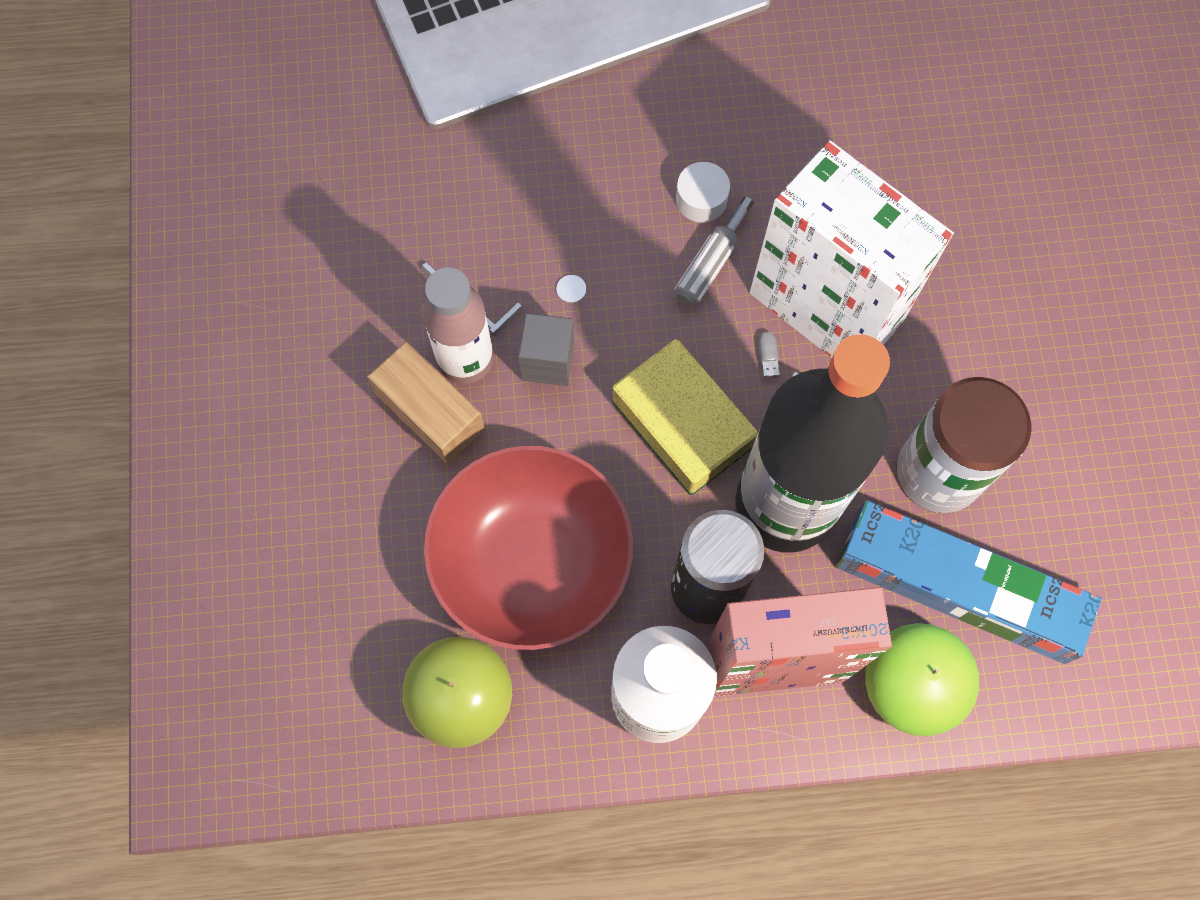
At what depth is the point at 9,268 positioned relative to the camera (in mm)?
1738

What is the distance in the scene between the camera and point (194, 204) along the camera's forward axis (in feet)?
3.58

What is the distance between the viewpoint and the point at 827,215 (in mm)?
913

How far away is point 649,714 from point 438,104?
52.9 centimetres

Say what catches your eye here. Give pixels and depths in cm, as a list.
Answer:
- bottle [816, 447]: 80.8 cm
- screwdriver [711, 257]: 105.5 cm

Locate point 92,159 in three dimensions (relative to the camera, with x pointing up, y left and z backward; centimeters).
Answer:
(37.8, 66.1, -178.3)

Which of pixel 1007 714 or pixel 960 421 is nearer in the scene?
pixel 960 421

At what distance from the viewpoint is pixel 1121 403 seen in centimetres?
104.4

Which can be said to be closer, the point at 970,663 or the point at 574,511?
the point at 970,663

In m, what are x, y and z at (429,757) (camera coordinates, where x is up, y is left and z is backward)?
(-0.217, 0.120, -0.966)

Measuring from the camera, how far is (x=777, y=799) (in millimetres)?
1551

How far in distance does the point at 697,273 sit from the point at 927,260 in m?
0.20

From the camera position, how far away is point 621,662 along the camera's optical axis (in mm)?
883

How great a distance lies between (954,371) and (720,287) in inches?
7.52

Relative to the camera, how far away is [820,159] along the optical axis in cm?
92.5

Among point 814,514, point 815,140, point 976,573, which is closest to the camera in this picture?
point 814,514

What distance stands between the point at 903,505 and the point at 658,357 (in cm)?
21.3

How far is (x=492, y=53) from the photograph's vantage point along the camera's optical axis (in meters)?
1.12
